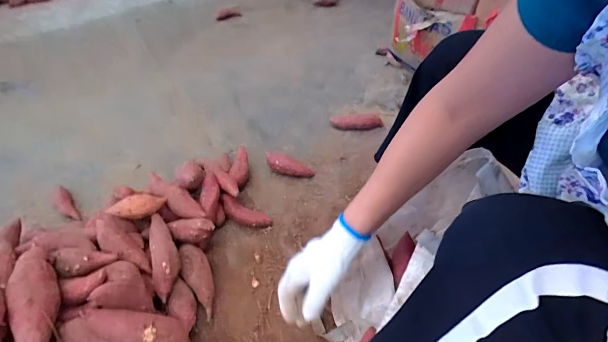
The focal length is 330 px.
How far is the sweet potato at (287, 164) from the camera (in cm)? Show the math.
Edges: (265, 157), (314, 175)
Physical span ≈ 16.3 cm
Apparent span = √((314 - 265)² + (175 - 157)²) = 52 px
Distance = focal length × physical span / apparent span = 330 × 16.3 / 52 = 103.4 cm
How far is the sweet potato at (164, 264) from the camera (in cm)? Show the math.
Edges: (157, 213), (165, 303)
Physical span ≈ 19.7 cm
Apparent span = √((165 - 157)² + (303 - 213)²) = 90 px
Distance = focal length × physical span / apparent span = 330 × 19.7 / 90 = 72.2 cm
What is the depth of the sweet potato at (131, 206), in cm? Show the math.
Edges: (104, 211), (167, 199)
Physical span ≈ 15.0 cm
Apparent span = √((167 - 104)² + (211 - 199)²) = 64 px
Distance = focal length × physical span / apparent span = 330 × 15.0 / 64 = 77.3 cm
